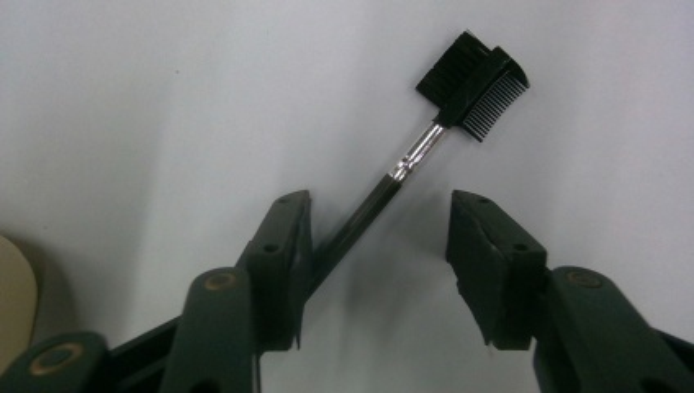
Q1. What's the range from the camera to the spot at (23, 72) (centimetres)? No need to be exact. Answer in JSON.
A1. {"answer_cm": 10}

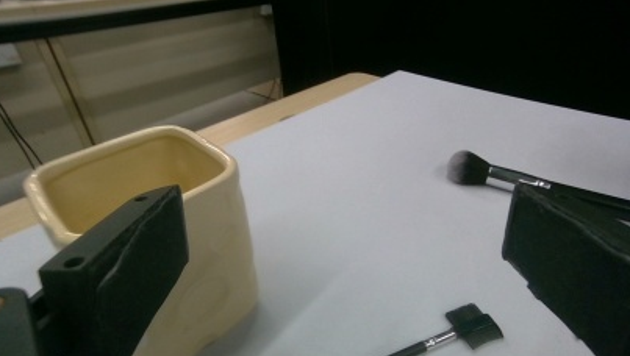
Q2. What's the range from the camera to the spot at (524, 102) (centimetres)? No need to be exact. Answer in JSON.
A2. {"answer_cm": 49}

